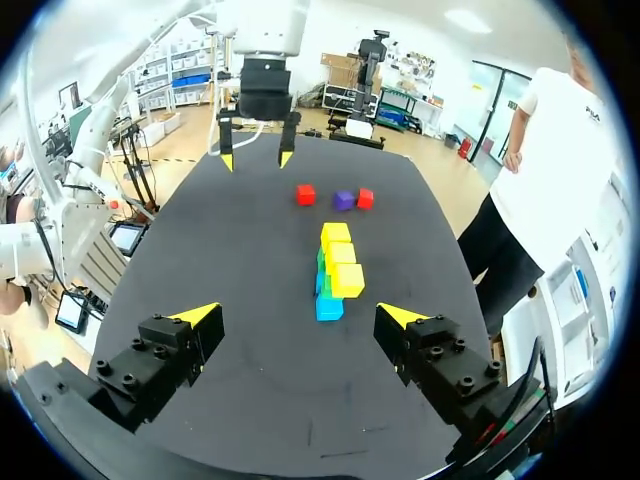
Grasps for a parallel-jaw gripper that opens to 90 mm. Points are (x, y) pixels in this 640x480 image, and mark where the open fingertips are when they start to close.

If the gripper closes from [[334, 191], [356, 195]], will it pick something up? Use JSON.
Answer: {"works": false, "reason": "finger_hits_object"}

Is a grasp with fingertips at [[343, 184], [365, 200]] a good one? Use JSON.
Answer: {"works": false, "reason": "finger_hits_object"}

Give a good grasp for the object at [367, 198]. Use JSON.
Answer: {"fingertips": [[352, 199], [374, 203]]}

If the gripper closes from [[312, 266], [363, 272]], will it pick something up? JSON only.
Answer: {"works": true}

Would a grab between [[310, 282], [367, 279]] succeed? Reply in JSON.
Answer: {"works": true}

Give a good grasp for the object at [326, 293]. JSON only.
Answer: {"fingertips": [[312, 269], [357, 261]]}

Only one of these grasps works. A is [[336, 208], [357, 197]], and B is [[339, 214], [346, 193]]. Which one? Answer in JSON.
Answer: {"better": "B", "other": "blocked"}

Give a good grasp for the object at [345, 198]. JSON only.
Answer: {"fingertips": [[333, 204], [354, 205]]}

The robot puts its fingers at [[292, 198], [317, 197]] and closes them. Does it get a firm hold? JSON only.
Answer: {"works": true}

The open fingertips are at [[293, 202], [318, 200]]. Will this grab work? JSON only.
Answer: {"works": true}

